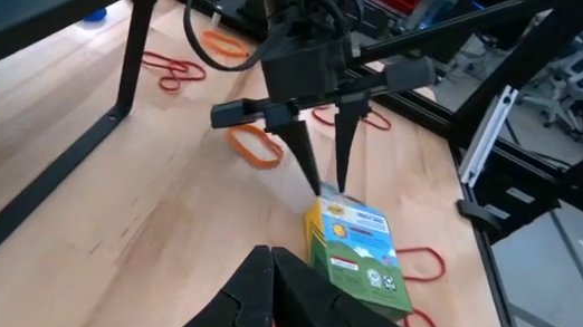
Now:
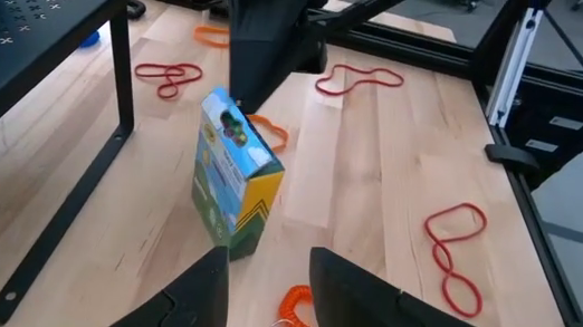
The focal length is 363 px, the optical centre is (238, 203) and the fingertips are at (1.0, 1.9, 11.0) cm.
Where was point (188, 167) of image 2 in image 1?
[181, 163]
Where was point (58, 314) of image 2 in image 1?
[20, 291]
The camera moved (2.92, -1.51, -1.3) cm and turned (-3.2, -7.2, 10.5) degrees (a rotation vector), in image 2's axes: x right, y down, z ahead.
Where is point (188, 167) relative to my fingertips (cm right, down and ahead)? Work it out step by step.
Same point in image 1: (181, 163)
Lens distortion: small
Corrected for the turn = (181, 163) rotated by (3.2, 7.2, -10.5) degrees = (218, 150)
Parallax in x = 218 − 188 = 30 px
Pixels from centre = 218 − 238 = -20 px
Depth = (focal length × move right − pixels from centre × move ahead) ÷ parallax = (363 × 2.92 − (-20) × (-1.3)) ÷ 30 = (1059.96 − 26) ÷ 30 = 1033.96 ÷ 30 = 34.5 cm
Right of the camera = (x − centre x) × depth ÷ focal length = (188 − 238) × 34.5 ÷ 363 = -4.8 cm
Down from the camera = (y − centre y) × depth ÷ focal length = (167 − 203) × 34.5 ÷ 363 = -3.4 cm
Offset = (right, down, depth) − fingertips = (-4.8, -3.4, 34.5) − (1.0, 1.9, 11.0) = (-5.8, -5.3, 23.5) cm
Is that point where the fingertips would close? no
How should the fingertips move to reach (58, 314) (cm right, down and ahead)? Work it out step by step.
Same point in image 1: (20, 291)
Lens distortion: small
Corrected for the turn = (20, 291) rotated by (3.2, 7.2, -10.5) degrees = (96, 297)
Parallax in x = 96 − 58 = 38 px
Pixels from centre = 96 − 238 = -142 px
Depth = (focal length × move right − pixels from centre × move ahead) ÷ parallax = (363 × 2.92 − (-142) × (-1.3)) ÷ 38 = (1059.96 − 184.6) ÷ 38 = 875.36 ÷ 38 = 23.0 cm
Right of the camera = (x − centre x) × depth ÷ focal length = (58 − 238) × 23.0 ÷ 363 = -11.4 cm
Down from the camera = (y − centre y) × depth ÷ focal length = (314 − 203) × 23.0 ÷ 363 = 7.0 cm
Offset = (right, down, depth) − fingertips = (-11.4, 7.0, 23.0) − (1.0, 1.9, 11.0) = (-12.4, 5.1, 12.0) cm
Is that point where the fingertips would close? no
